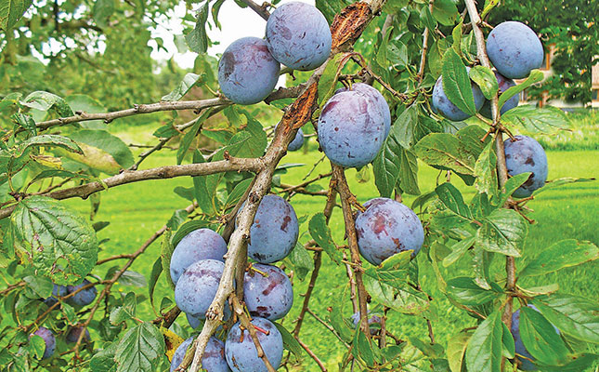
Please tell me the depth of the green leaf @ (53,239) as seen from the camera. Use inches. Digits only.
15.1
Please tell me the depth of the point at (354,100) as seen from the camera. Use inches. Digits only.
14.7
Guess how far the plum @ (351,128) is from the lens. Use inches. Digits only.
14.5
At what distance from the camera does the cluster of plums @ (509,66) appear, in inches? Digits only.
17.7
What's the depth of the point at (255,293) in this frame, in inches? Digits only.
15.0
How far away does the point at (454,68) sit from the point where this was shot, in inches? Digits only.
14.8
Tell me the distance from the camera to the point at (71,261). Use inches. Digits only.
15.1
